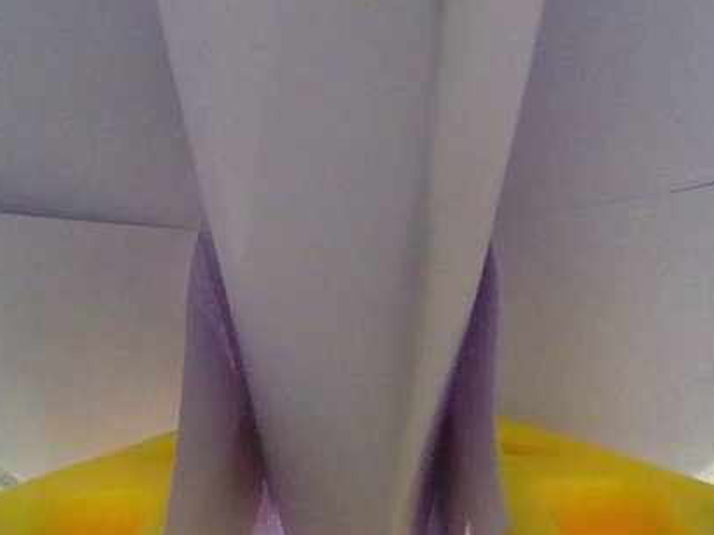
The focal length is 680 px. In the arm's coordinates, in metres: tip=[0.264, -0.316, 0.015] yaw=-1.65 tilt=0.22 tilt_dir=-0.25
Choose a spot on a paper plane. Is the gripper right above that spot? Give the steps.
Paper plane: pixel (341, 212)
Where the gripper would land: (341, 450)
Gap right in the picture ≈ 0.000 m
Gap up in the picture ≈ 0.036 m
Picture right, in the arm's axes = (cos(yaw), sin(yaw)) = (cos(-1.65), sin(-1.65)) = (-0.079, -0.997)
Picture up, in the arm's axes = (-sin(yaw), cos(yaw)) = (0.997, -0.079)
Move = gap right × picture right + gap up × picture up = 0.000 × (-0.079, -0.997) + 0.036 × (0.997, -0.079) = (0.036, -0.003) m
Goal = tip + move = (0.264, -0.316) + (0.036, -0.003) = (0.300, -0.319) m
Distance to move = √(0.036² + (-0.003)²) = 0.036 m
Lined up (within 0.02 m)? 0.036 ≥ 0.02, so no
